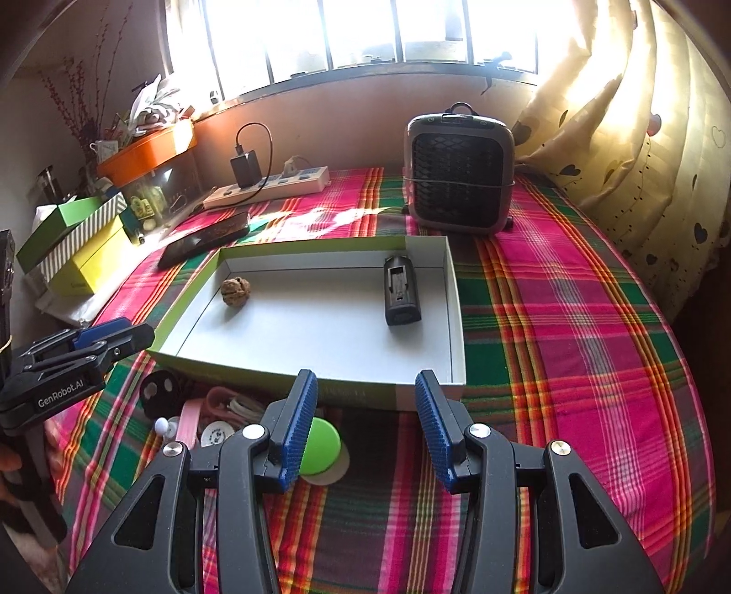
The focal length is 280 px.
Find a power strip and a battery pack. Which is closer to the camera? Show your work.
Power strip: at (270, 185), depth ~ 44.8 cm
Battery pack: at (401, 297), depth ~ 20.7 cm
Compare the depths: 20.7 < 44.8
Answer: battery pack
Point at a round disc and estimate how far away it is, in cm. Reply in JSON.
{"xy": [322, 446], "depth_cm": 12.9}
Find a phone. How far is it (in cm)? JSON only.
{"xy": [203, 240], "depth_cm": 35.9}
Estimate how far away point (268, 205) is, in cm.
44.1
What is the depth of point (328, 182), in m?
0.47
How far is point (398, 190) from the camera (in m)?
0.41
